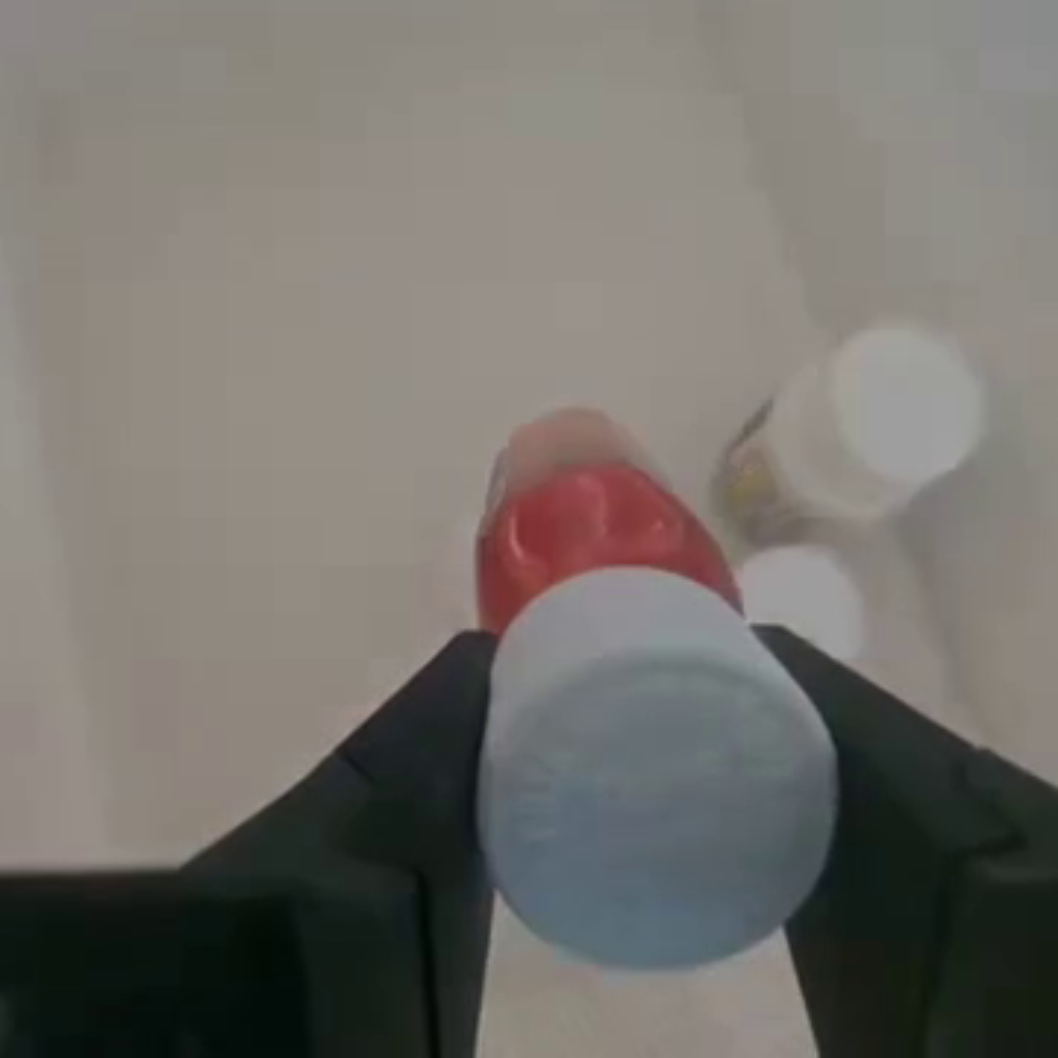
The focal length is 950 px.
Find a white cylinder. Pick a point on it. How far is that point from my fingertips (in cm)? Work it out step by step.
Where the fingertips would meet: pixel (601, 690), depth ≈ 10.9 cm
White cylinder: pixel (656, 792), depth ≈ 7.5 cm
Forward = object depth - fingertip depth = 7.5 - 10.9 = -3.4 cm
Right of the fingertips ≈ 0.1 cm
Down from the fingertips ≈ 0.2 cm
Distance = √(forward² + right² + down²) = √((-3.4)² + 0.1² + 0.2²) = 3.4 cm
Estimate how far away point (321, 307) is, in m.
0.34
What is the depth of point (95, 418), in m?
0.32
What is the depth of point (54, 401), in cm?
32.1
